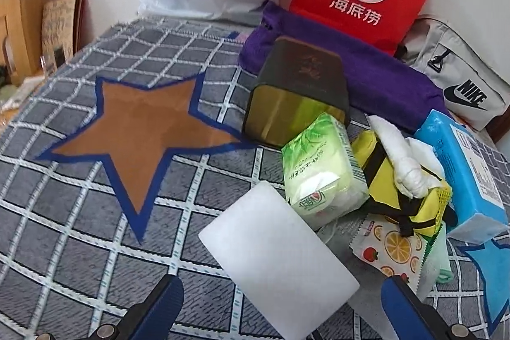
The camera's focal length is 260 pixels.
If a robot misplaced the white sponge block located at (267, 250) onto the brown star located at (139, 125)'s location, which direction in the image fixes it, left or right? right
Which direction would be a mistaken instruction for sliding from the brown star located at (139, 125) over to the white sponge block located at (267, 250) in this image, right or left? left
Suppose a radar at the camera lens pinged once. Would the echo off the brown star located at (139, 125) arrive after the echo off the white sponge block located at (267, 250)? yes
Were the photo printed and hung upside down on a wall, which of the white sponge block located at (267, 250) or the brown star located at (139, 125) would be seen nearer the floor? the brown star
